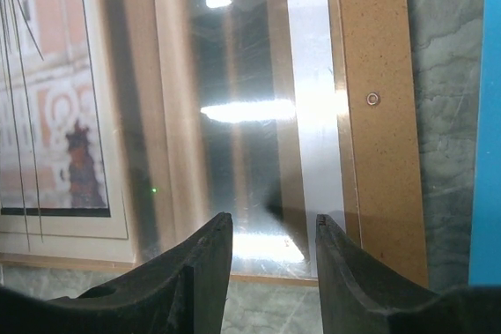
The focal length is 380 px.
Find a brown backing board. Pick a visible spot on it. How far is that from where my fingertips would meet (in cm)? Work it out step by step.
Where the fingertips would meet: pixel (273, 222), depth ≈ 14.9 cm
Brown backing board: pixel (375, 142), depth ≈ 14.3 cm
Ahead = object depth − fingertip depth = 14.3 − 14.9 = -0.6 cm
Right of the fingertips ≈ 3.9 cm
Down from the fingertips ≈ -3.1 cm
Distance = √(ahead² + right² + down²) = √((-0.6)² + 3.9² + (-3.1)²) = 5.0 cm
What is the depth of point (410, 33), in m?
0.14
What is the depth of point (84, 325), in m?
0.05
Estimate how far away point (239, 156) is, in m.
0.17
